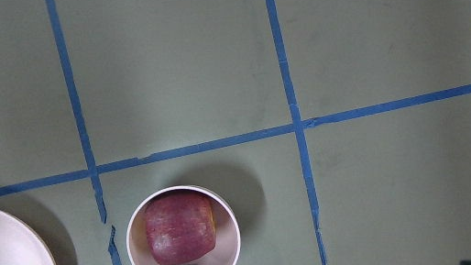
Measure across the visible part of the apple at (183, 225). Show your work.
Real span: about 6.8 cm
Edges: (147, 232), (213, 221)
Span in pixels = sqrt((213 - 147)^2 + (232 - 221)^2) = 67 px
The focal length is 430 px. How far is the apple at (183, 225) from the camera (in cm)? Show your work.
Distance = focal length * real span / span in pixels = 430 * 6.8 / 67 = 43.6 cm
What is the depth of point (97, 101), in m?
0.485
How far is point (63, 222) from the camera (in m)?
0.498
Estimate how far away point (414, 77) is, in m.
0.487
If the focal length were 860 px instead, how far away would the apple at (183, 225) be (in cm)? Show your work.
Distance = focal length * real span / span in pixels = 860 * 6.8 / 67 = 87.3 cm
